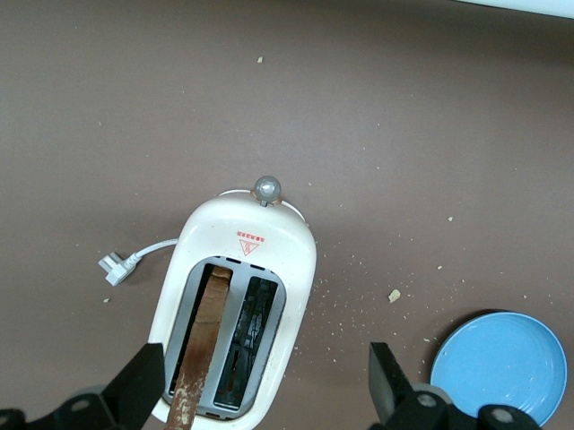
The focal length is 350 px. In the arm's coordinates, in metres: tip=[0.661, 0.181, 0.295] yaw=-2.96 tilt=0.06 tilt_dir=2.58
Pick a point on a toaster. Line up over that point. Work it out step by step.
Toaster: pixel (269, 243)
Where the gripper would land: (270, 269)
Offset right in the picture ≈ 0.000 m
Offset up in the picture ≈ 0.024 m
Picture right, in the arm's axes = (cos(yaw), sin(yaw)) = (cos(-2.96), sin(-2.96)) = (-0.984, -0.181)
Picture up, in the arm's axes = (-sin(yaw), cos(yaw)) = (0.181, -0.984)
Move = offset right × picture right + offset up × picture up = 0.000 × (-0.984, -0.181) + 0.024 × (0.181, -0.984) = (0.004, -0.024) m
Goal = tip + move = (0.661, 0.181) + (0.004, -0.024) = (0.665, 0.157) m
Distance to move = √(0.004² + (-0.024)²) = 0.024 m
Lined up before moving (within 0.02 m)? 0.024 ≥ 0.02, so no
